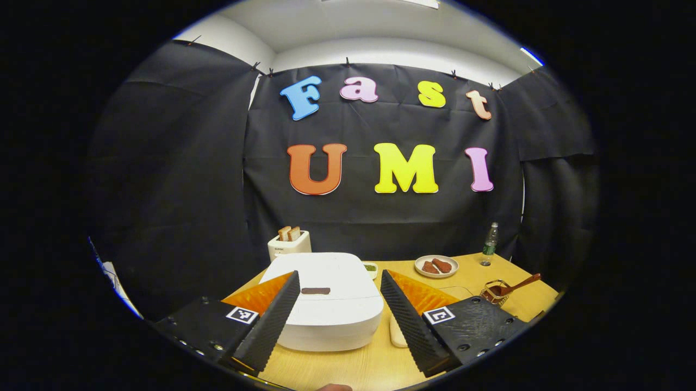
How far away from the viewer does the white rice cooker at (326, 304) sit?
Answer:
Roughly 8.5 inches
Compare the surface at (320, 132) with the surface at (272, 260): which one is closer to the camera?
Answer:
The surface at (272, 260)
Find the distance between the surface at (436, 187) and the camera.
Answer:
Roughly 31.7 inches
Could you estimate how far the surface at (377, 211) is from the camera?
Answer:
Roughly 32.9 inches
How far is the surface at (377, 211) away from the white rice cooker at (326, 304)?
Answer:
Roughly 25.8 inches
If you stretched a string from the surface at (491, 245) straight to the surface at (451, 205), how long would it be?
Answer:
Roughly 13.5 inches
